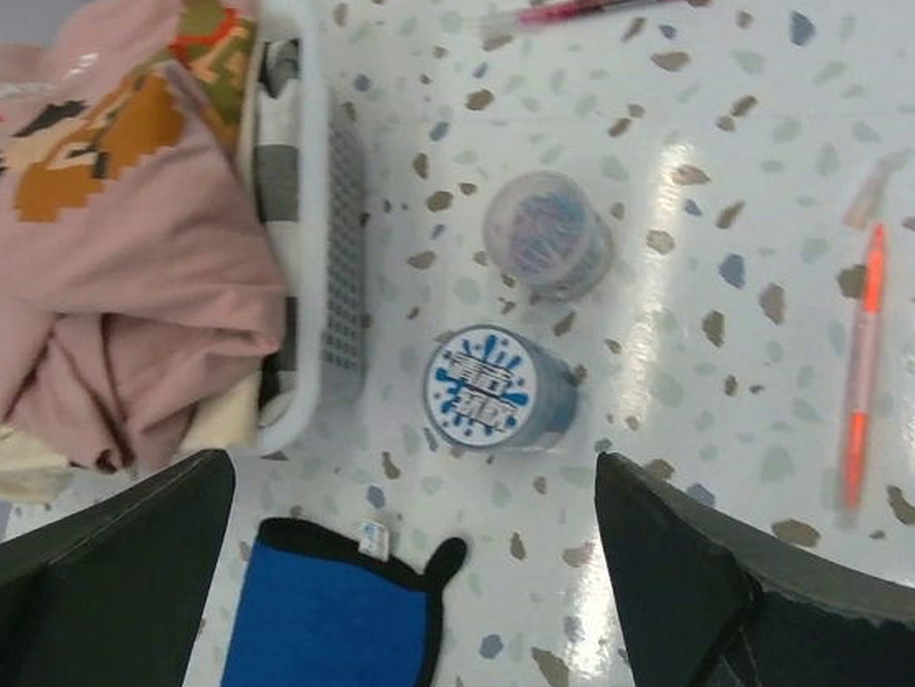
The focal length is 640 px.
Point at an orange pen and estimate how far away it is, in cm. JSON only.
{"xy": [868, 318], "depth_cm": 30.6}
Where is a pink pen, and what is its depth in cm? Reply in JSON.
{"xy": [507, 23], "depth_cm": 41.6}
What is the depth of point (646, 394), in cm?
34.8
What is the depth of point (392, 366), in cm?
41.9
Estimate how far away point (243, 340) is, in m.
0.300
